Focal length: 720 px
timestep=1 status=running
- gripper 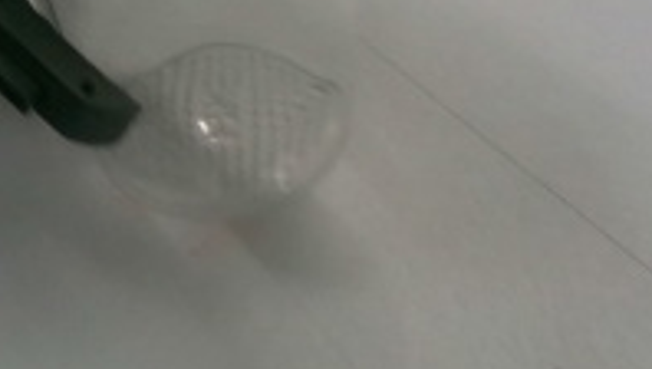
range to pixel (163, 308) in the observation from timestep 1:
22.7 centimeters
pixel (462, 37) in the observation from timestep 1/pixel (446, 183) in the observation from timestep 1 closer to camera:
pixel (446, 183) in the observation from timestep 1
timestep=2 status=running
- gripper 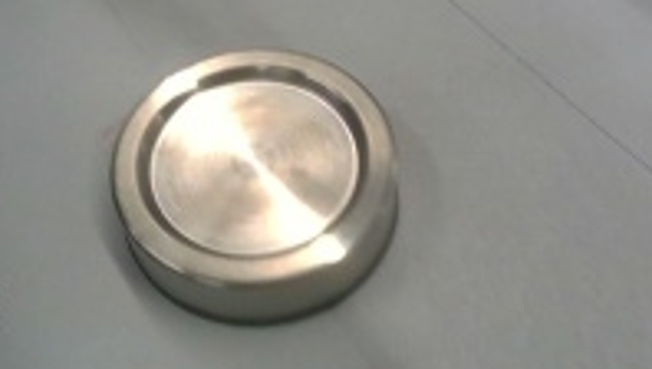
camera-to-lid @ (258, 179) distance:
17.6 centimeters
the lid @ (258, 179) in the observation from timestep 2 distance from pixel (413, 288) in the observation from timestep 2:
4.6 centimeters
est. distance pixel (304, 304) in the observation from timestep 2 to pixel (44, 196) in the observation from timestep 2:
8.0 centimeters
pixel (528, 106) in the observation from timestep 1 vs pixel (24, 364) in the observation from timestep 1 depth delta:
5.6 centimeters
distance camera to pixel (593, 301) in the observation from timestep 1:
22.8 centimeters
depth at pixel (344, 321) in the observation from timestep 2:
17.5 centimeters
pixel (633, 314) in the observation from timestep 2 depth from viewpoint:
17.6 centimeters
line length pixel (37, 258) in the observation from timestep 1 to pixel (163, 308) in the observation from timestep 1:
4.9 centimeters
